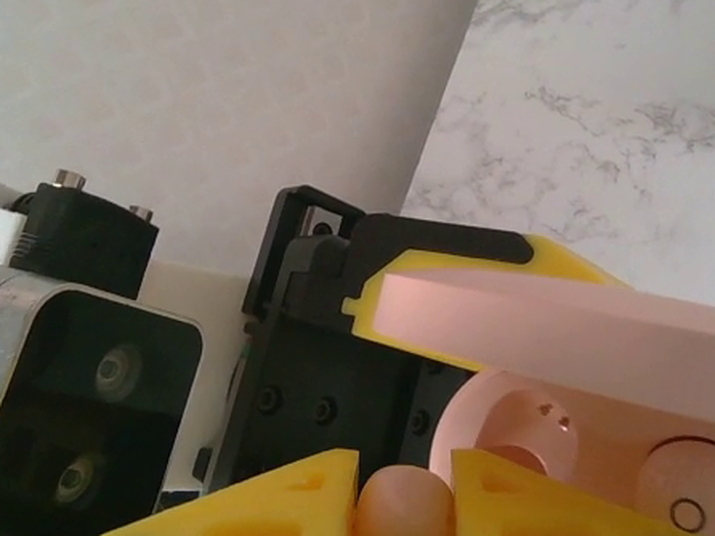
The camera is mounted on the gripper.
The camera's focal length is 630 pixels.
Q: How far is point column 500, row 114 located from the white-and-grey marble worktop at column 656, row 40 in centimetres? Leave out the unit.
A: 17.7
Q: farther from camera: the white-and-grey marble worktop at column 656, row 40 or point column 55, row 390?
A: white-and-grey marble worktop at column 656, row 40
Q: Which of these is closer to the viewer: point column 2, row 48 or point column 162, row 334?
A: point column 162, row 334
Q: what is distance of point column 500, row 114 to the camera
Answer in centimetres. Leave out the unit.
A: 63.3
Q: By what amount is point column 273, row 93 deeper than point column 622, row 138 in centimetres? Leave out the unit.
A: 21.0
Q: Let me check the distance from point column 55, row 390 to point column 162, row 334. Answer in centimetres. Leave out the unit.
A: 2.1
